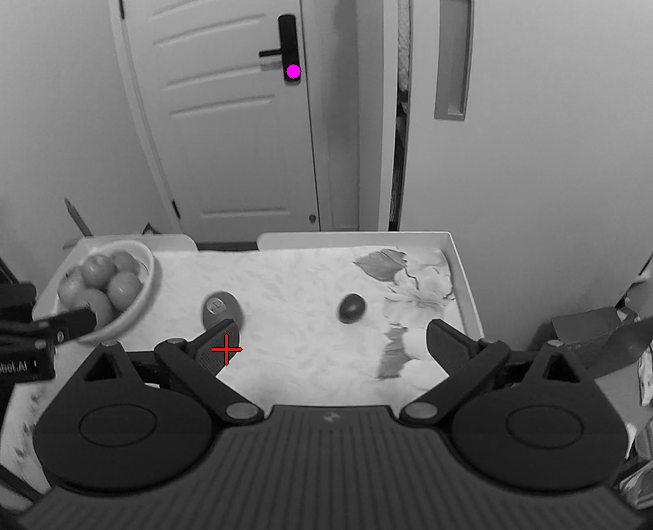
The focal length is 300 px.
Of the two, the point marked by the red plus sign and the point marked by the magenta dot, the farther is the point marked by the magenta dot.
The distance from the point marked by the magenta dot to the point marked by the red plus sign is 113.3 cm.
